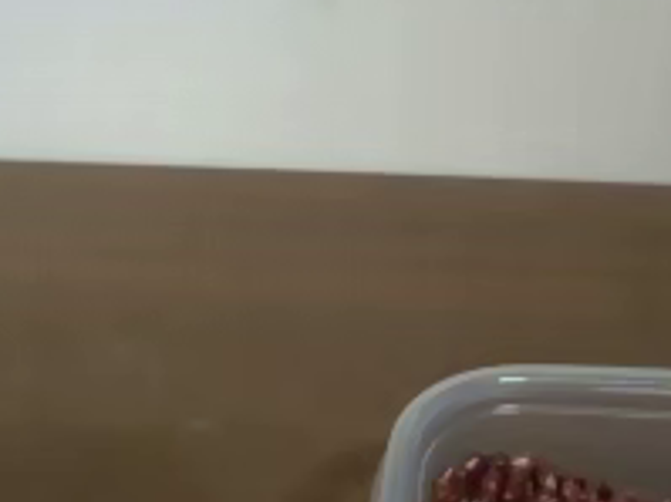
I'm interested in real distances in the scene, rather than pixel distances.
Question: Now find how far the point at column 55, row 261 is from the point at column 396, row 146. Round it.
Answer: 20 centimeters

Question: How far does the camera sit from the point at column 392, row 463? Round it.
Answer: 28 centimeters

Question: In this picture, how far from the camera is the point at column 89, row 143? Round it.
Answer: 65 centimeters

